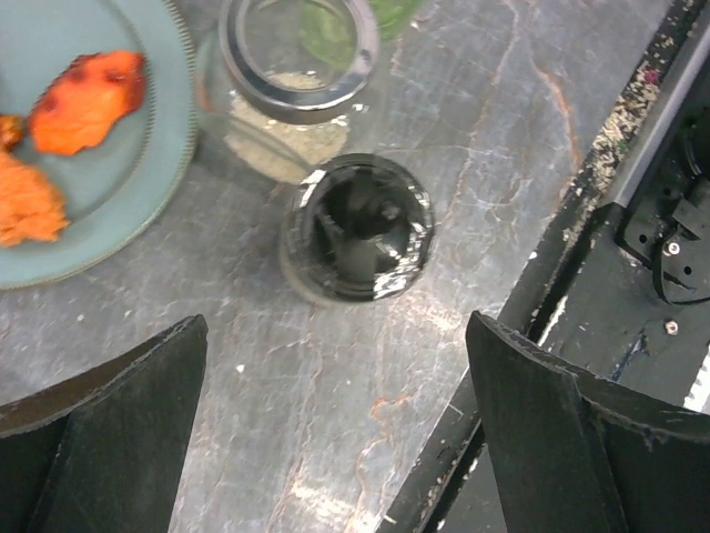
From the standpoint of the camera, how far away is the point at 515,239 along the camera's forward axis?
325 millimetres

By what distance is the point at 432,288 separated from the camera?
1.024 feet

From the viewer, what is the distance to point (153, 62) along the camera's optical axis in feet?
0.909

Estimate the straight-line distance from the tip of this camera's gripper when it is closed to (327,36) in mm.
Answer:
133

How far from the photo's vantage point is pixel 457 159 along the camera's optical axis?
0.323 meters

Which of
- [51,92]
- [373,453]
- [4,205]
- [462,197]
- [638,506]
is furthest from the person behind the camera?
[462,197]

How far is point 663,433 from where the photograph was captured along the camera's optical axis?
0.065 m

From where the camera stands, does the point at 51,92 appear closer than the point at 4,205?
No

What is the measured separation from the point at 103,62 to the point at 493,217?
0.255 meters

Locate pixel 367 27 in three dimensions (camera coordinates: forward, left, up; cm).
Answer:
(21.1, -0.5, 10.6)

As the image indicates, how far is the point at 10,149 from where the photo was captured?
0.849 ft

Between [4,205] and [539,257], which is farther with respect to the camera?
[539,257]

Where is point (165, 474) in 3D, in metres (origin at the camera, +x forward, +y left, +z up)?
(0.113, 0.045, -0.050)

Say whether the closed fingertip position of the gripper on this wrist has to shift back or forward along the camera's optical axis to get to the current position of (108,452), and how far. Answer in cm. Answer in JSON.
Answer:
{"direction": "back", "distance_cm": 6.5}

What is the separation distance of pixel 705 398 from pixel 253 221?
33.2 cm

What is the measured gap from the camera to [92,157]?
0.887 feet

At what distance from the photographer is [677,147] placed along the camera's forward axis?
0.345 meters

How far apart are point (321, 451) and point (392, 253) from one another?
156 mm

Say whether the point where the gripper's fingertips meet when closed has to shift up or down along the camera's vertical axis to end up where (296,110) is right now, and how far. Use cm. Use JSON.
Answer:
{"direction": "up", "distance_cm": 8.6}

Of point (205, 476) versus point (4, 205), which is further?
point (205, 476)

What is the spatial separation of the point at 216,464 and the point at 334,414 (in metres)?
0.075

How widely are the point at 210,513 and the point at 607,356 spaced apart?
274mm

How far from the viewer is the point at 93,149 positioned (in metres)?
0.271

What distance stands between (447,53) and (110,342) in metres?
0.286

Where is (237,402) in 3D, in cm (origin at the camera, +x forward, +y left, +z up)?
(28.4, 7.0, -8.1)

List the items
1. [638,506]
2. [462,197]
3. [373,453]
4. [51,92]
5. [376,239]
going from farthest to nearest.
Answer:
[462,197], [373,453], [51,92], [376,239], [638,506]

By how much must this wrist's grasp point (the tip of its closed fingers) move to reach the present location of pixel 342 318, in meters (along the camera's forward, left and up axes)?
(0.151, 0.002, -0.013)
